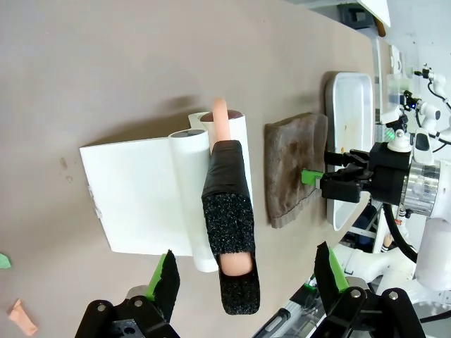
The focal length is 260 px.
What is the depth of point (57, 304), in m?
0.186
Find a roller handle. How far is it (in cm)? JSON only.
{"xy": [230, 211], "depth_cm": 10.8}
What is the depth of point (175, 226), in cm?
19.6
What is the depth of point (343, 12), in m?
2.514
